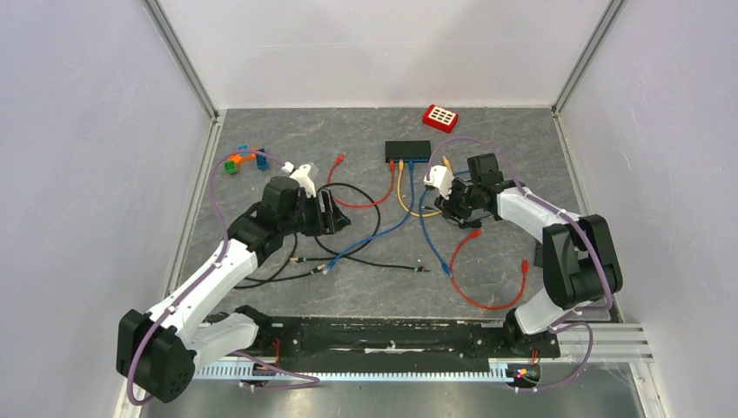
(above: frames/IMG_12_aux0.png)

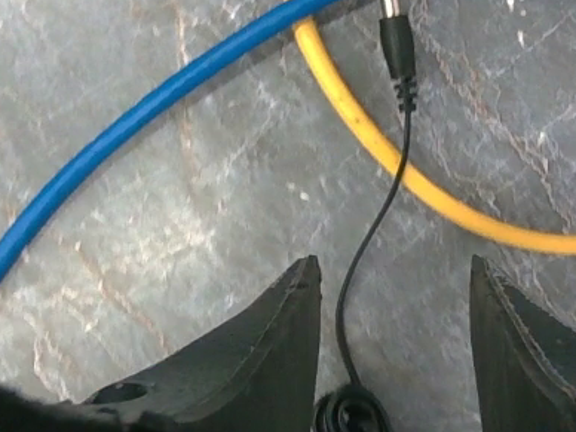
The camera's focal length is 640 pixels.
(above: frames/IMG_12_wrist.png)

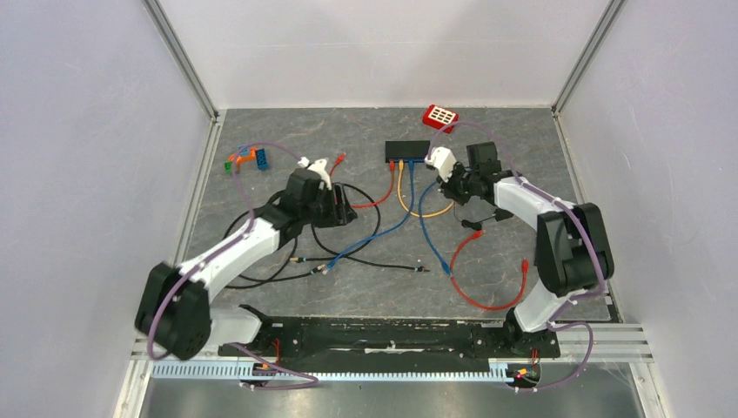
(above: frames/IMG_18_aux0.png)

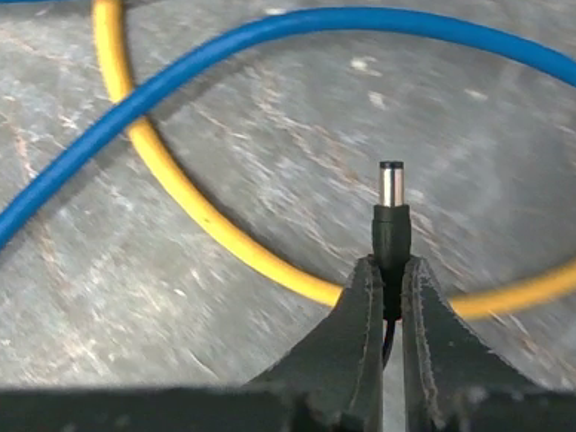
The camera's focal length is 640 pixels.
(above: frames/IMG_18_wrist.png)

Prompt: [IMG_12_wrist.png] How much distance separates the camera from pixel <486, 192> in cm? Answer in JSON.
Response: {"value_cm": 18.7}

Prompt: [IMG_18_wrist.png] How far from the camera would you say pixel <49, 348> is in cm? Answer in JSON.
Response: {"value_cm": 19.5}

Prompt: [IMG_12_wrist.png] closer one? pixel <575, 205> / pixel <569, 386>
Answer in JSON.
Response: {"value": "pixel <569, 386>"}

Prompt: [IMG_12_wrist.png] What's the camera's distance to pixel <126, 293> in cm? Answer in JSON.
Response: {"value_cm": 19.6}

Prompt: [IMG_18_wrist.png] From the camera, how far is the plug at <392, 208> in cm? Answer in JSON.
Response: {"value_cm": 13.3}

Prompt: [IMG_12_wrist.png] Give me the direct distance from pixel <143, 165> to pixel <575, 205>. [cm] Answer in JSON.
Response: {"value_cm": 12.8}

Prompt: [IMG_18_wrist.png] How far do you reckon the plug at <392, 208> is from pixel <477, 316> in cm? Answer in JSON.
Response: {"value_cm": 7.5}

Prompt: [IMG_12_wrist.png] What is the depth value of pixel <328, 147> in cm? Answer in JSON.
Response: {"value_cm": 18.5}

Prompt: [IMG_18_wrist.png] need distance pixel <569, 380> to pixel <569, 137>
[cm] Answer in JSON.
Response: {"value_cm": 7.8}

